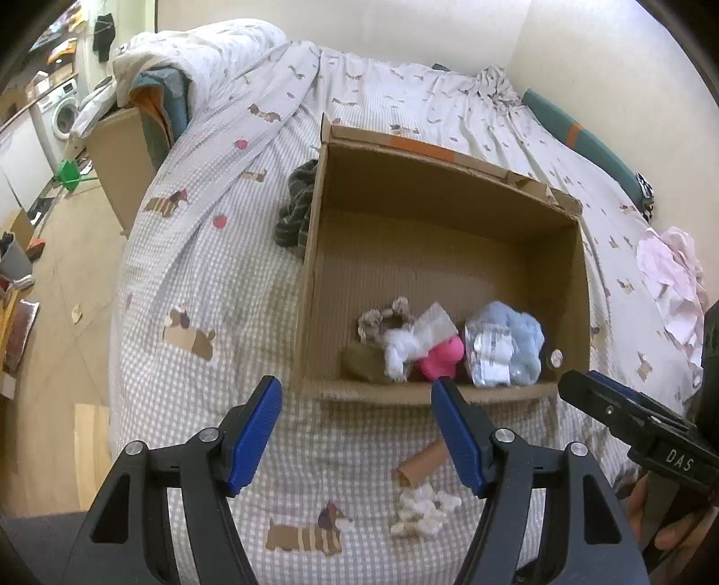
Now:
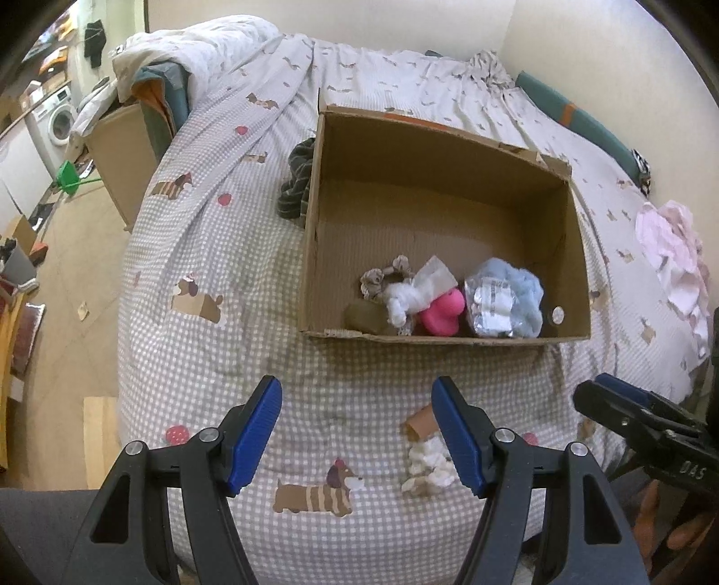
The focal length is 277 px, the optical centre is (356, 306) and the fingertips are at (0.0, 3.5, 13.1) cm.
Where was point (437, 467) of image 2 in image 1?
[426, 515]
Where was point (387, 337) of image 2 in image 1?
[383, 388]
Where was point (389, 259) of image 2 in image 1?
[389, 300]
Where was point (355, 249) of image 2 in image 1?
[354, 287]
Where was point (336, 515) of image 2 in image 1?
[327, 554]
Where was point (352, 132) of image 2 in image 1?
[356, 163]
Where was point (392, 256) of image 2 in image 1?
[391, 297]
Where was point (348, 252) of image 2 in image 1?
[346, 290]
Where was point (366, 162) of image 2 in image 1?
[370, 195]
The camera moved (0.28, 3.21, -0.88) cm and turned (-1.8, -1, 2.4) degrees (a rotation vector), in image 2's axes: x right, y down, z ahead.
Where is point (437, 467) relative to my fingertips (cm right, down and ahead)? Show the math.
Same point in image 1: (426, 515)
Lens distortion: too large to triangulate
Estimated depth ≈ 17.9 cm
Right of the camera ≈ 6.2 cm
Down from the camera ≈ 12.2 cm
Offset = (right, down, depth) - fingertips = (6.2, 12.2, 17.9) - (0.0, 3.5, 13.1) = (6.2, 8.7, 4.8) cm
Between the fingers? no
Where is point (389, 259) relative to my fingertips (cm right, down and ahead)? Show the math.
Same point in image 1: (389, 300)
Lens distortion: small
With the camera's turn undone = (389, 300) rotated by (1.8, 1, -2.4) degrees = (393, 290)
Shift in y = 290 - 259 = 31 px
Pixels from centre = 290 - 306 = -16 px
Depth = (focal length × move down - pixels from centre × move ahead) / shift = (277 × 3.21 - (-16) × (-0.88)) / 31 = (889.17 - 14.08) / 31 = 875.09 / 31 = 28.2 cm
Right of the camera = (x - centre x) × depth / focal length = (389 - 356) × 28.2 / 277 = 3.4 cm
Down from the camera = (y - centre y) × depth / focal length = (259 - 306) × 28.2 / 277 = -4.8 cm
Offset = (right, down, depth) - fingertips = (3.4, -4.8, 28.2) - (0.0, 3.5, 13.1) = (3.4, -8.3, 15.1) cm
Between the fingers? no
